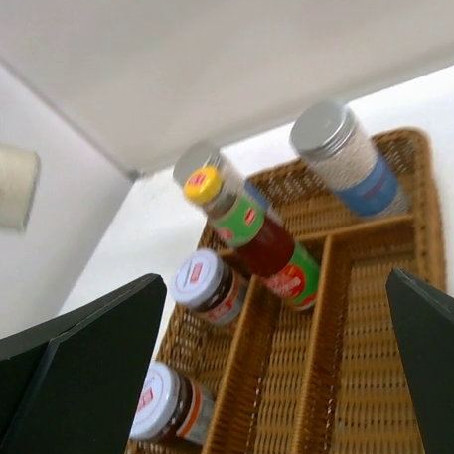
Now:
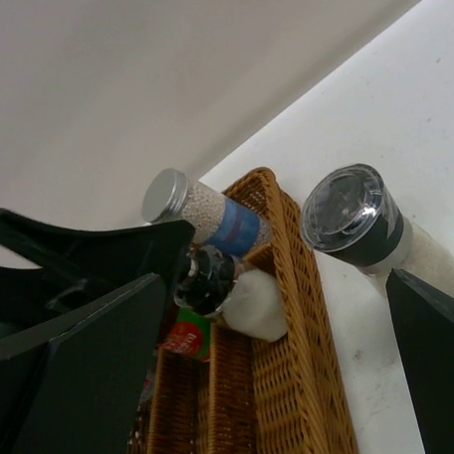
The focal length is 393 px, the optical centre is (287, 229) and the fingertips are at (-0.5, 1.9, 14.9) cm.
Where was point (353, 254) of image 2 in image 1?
out of view
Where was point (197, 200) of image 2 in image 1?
[357, 143]
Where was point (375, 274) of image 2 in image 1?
out of view
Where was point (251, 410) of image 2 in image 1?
[336, 375]
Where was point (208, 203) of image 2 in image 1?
[365, 150]
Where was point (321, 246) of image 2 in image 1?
out of view
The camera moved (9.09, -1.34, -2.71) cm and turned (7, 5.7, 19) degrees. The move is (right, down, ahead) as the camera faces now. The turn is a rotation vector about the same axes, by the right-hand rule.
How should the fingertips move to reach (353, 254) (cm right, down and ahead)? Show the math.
Match in image 1: out of view, so can't triangulate
Estimated depth ≈ 23.6 cm
Right of the camera = (x - centre x) · depth / focal length = (353 - 287) · 23.6 / 393 = 4.0 cm
Down from the camera = (y - centre y) · depth / focal length = (254 - 229) · 23.6 / 393 = 1.5 cm
From the fingertips = (right, down, depth) - fingertips = (4.0, 1.5, 23.6) - (-0.5, 1.9, 14.9) = (4.5, -0.4, 8.7) cm
Would the fingertips close on that exact spot? no
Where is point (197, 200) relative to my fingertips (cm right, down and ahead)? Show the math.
Match in image 1: (357, 143)
Lens distortion: small
Corrected for the turn = (357, 143) rotated by (-7, -5.7, -19) degrees = (294, 181)
Shift in x = 294 - 197 = 97 px
Pixels from centre = 294 - 287 = 7 px
Depth = (focal length · move right - pixels from centre · move ahead) / shift = (393 · 9.09 - 7 · (-2.71)) / 97 = (3572.37 - (-18.97)) / 97 = 3591.34 / 97 = 37.0 cm
Right of the camera = (x - centre x) · depth / focal length = (197 - 287) · 37.0 / 393 = -8.5 cm
Down from the camera = (y - centre y) · depth / focal length = (200 - 229) · 37.0 / 393 = -2.7 cm
From the fingertips = (right, down, depth) - fingertips = (-8.5, -2.7, 37.0) - (-0.5, 1.9, 14.9) = (-8.0, -4.6, 22.1) cm
Would the fingertips close on that exact spot? no
